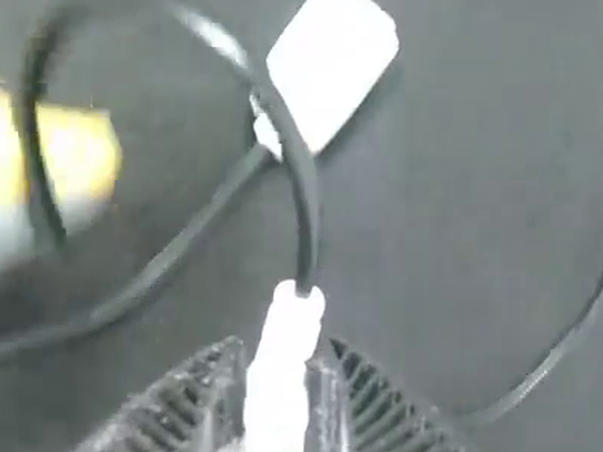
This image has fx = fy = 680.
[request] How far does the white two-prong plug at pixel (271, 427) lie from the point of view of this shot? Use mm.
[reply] 118
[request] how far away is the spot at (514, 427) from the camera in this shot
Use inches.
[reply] 9.6
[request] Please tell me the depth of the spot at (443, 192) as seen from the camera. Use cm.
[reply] 25.2
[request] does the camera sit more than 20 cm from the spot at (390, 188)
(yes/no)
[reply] yes
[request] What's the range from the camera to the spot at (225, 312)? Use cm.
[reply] 23.2
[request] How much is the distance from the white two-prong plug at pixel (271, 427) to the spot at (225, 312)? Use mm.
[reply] 116
